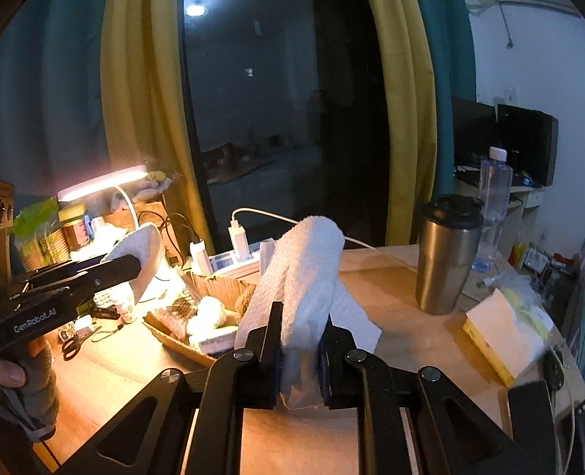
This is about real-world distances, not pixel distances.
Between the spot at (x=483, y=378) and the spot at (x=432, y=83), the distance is 90.5 centimeters.
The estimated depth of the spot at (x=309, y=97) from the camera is 79.7 centimeters.
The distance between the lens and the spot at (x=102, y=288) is 13.1 centimeters.
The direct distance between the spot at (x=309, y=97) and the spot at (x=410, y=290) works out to 75.9 centimeters.
